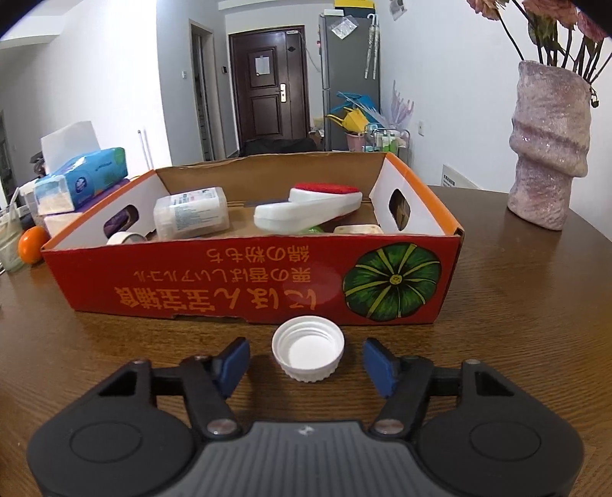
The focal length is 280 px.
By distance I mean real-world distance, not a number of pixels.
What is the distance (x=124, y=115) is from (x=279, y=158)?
279.3 centimetres

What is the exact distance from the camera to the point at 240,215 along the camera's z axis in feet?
1.165

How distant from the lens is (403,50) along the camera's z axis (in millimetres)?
1467

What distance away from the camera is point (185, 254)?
16.1 centimetres

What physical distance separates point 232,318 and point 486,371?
0.561 ft

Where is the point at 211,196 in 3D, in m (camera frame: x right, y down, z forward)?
(-0.108, -0.090, 0.301)

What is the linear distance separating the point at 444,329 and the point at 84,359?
0.276 meters

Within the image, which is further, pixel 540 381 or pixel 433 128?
pixel 433 128

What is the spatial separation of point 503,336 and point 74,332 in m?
0.355

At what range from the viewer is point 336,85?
7.698 feet

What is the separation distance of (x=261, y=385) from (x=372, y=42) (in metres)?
3.044

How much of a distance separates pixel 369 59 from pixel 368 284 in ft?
9.651

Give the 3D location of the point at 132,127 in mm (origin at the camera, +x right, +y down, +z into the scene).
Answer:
(-1699, -1440, 2096)

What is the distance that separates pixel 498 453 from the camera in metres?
0.040

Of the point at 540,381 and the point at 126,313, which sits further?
the point at 126,313

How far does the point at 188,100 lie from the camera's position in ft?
8.327

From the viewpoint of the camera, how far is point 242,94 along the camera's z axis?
12.519 feet

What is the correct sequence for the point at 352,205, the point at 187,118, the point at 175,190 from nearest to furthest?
the point at 352,205
the point at 175,190
the point at 187,118

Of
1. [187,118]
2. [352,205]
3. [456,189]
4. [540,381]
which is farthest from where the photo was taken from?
[187,118]

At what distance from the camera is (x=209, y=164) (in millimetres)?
352

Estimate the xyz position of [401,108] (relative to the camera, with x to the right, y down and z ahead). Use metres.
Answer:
(0.699, -1.244, 1.767)

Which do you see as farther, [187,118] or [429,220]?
[187,118]

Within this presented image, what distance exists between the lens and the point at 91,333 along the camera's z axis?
0.190 meters
